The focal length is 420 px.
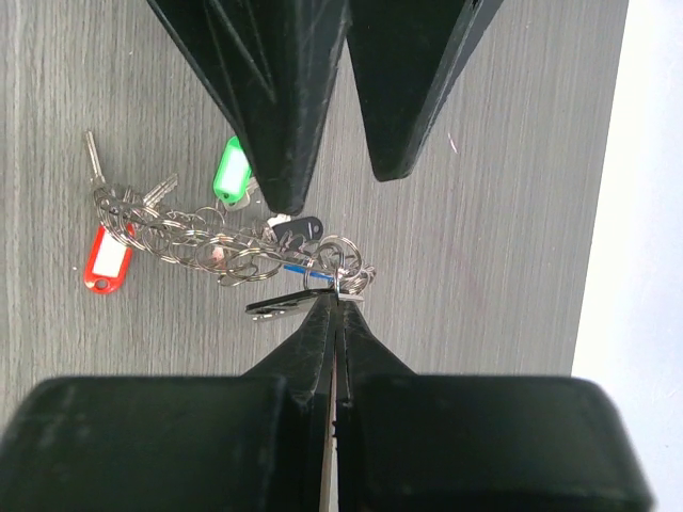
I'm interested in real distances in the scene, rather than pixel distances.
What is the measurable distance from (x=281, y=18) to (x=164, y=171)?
0.684ft

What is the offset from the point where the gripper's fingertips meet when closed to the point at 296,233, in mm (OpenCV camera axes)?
(-33, -35, 172)

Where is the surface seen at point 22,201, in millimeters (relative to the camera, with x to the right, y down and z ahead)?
(-176, -30, 227)

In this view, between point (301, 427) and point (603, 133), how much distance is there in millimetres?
679

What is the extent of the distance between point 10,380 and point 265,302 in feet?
0.546

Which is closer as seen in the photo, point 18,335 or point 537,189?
point 18,335

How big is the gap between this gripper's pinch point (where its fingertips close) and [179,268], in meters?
0.169

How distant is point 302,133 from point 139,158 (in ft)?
0.629

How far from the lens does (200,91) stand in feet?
0.887

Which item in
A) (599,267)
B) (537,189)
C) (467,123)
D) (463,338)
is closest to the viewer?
(467,123)

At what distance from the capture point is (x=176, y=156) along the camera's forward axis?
0.883ft

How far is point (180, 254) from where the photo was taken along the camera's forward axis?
0.275 meters

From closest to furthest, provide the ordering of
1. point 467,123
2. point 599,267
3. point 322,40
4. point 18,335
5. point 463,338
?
point 322,40
point 18,335
point 467,123
point 463,338
point 599,267

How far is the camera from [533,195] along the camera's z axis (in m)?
0.507

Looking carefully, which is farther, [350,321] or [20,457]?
[350,321]

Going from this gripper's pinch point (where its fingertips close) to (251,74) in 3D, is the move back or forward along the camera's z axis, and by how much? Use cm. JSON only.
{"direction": "back", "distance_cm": 4.7}

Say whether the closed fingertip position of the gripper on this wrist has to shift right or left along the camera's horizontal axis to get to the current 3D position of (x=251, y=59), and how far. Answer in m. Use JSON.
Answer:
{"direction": "left", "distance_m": 0.019}

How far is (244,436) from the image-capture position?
3.2 centimetres

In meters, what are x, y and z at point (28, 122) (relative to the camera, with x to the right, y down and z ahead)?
(-0.170, -0.072, 0.223)

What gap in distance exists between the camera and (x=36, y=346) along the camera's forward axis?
24.0cm

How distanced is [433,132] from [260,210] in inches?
7.54

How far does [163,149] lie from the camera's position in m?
0.264

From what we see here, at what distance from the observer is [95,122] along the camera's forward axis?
0.790ft

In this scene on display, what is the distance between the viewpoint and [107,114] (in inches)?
9.60

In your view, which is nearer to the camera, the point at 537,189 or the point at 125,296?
the point at 125,296

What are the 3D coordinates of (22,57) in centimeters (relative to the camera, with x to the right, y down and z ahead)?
(-16.9, -10.5, 21.9)

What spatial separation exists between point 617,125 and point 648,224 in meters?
0.152
